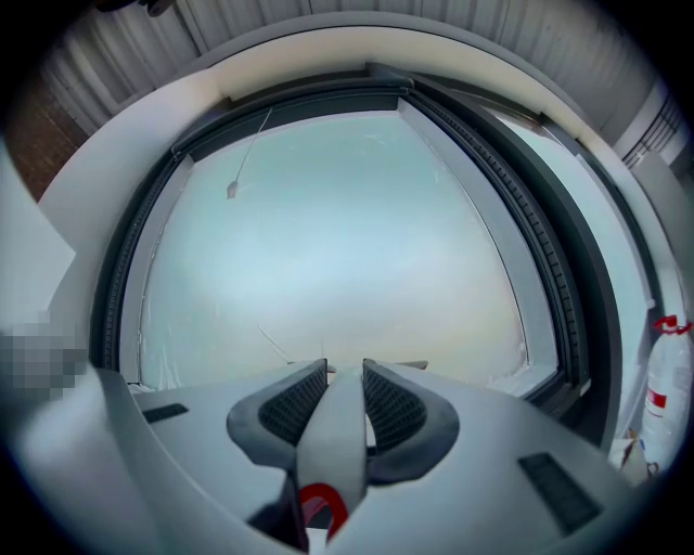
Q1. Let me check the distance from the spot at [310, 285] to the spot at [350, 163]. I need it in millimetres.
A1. 269 mm

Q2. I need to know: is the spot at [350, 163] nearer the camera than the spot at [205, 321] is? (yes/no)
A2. no

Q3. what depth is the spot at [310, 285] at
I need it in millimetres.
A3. 217 mm

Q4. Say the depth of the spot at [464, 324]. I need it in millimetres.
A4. 185 mm

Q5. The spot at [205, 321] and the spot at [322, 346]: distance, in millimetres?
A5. 200 mm

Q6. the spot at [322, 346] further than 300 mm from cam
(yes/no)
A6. no

